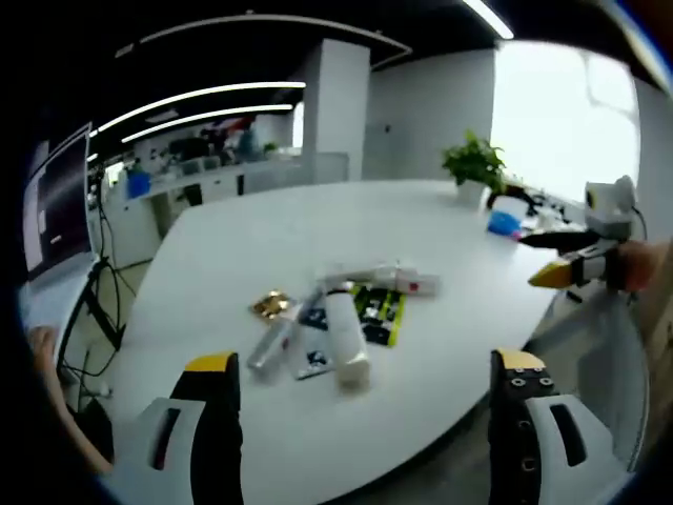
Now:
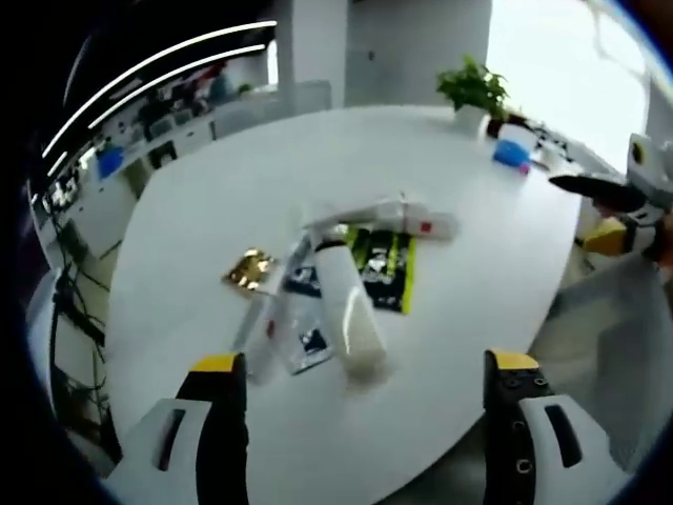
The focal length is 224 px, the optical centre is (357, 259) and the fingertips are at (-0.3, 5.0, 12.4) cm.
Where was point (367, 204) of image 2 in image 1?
[368, 268]
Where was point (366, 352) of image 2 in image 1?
[355, 364]
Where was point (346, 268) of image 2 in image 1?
[348, 308]
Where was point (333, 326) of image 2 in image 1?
[334, 345]
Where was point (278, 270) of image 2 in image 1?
[295, 307]
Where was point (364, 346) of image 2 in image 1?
[354, 359]
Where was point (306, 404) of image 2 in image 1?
[304, 402]
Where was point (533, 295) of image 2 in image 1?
[506, 337]
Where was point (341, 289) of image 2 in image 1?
[343, 321]
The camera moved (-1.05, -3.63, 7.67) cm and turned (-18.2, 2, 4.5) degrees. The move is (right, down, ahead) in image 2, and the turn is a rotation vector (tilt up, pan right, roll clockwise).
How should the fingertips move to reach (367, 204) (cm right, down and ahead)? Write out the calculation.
In image 1: (368, 268)
Lens distortion: too large to triangulate
Depth by eye ≈ 31.5 cm
Right of the camera = (x - centre x) × depth / focal length = (367 - 357) × 31.5 / 224 = 1.4 cm
Down from the camera = (y - centre y) × depth / focal length = (204 - 259) × 31.5 / 224 = -7.7 cm
From the fingertips = (right, down, depth) - fingertips = (1.4, -7.7, 31.5) - (-0.3, 5.0, 12.4) = (1.7, -12.7, 19.1) cm
If I closed now, would that point be between the fingertips? no
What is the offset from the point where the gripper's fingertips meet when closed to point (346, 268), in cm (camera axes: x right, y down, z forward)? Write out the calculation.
In image 1: (348, 308)
Lens distortion: small
Without the rotation = (348, 308) rotated by (18.2, -2, -4.5) degrees = (341, 237)
Shift in y = 237 - 268 = -31 px
Pixels from centre = 237 - 259 = -22 px
Depth = (focal length × move down - pixels from centre × move ahead) / shift = (224 × (-3.63) - (-22) × 7.67) / (-31) = (-813.12 - (-168.74)) / (-31) = -644.38 / (-31) = 20.8 cm
Right of the camera = (x - centre x) × depth / focal length = (346 - 357) × 20.8 / 224 = -1.0 cm
Down from the camera = (y - centre y) × depth / focal length = (268 - 259) × 20.8 / 224 = 0.8 cm
From the fingertips = (right, down, depth) - fingertips = (-1.0, 0.8, 20.8) - (-0.3, 5.0, 12.4) = (-0.7, -4.2, 8.4) cm
If I closed now, would that point be between the fingertips? no
